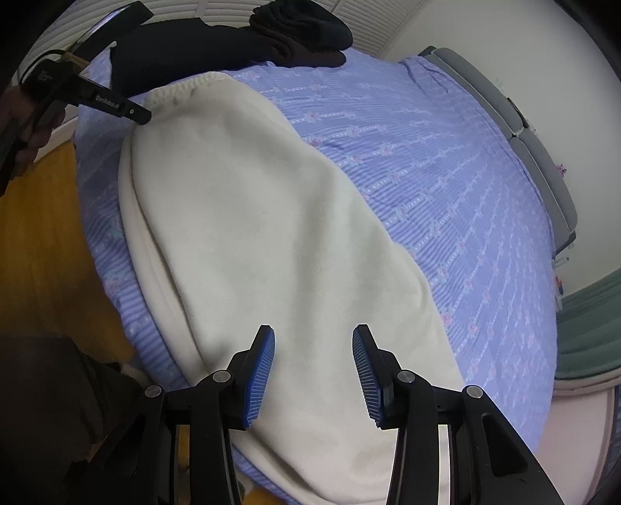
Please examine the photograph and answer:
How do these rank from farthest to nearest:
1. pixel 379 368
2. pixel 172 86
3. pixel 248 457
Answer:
pixel 172 86 > pixel 248 457 > pixel 379 368

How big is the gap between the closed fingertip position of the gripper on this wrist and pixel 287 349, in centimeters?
7.2

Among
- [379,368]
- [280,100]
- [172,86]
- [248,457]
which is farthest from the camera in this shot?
[280,100]

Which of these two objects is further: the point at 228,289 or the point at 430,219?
the point at 430,219

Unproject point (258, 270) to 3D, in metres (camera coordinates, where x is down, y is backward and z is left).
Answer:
(0.003, -0.202, 0.043)

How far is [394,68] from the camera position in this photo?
2.602ft

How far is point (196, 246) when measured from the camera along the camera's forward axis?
7.38 inches

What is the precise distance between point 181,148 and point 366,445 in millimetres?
355

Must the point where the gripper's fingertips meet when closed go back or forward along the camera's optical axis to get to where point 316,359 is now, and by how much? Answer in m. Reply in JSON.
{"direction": "forward", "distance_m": 0.066}

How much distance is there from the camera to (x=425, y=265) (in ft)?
0.972

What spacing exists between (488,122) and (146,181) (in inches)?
73.32

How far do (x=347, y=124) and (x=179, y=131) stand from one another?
0.893 feet

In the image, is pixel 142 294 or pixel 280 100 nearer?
pixel 142 294

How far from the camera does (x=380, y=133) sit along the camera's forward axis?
15.20 inches

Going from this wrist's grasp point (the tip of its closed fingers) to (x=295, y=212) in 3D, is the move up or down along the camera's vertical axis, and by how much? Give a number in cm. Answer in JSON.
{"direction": "up", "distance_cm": 8.7}

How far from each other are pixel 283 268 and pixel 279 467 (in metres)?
0.182

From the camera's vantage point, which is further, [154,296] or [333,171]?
[333,171]

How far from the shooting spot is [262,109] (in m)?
0.231

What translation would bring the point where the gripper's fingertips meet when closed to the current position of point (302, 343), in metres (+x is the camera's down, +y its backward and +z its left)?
(0.027, -0.066, 0.007)

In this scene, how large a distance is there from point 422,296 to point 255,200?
0.202m

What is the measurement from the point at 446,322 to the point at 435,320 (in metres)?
0.057

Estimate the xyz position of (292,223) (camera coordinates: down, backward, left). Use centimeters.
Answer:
(-4.0, -21.7, 1.6)

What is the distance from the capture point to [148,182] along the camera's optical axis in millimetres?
185

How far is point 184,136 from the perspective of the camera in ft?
0.668

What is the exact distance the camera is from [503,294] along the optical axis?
1.305ft

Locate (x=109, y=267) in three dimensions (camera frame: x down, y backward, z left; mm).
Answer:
(0, -167, 187)

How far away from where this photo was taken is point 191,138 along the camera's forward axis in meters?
0.206
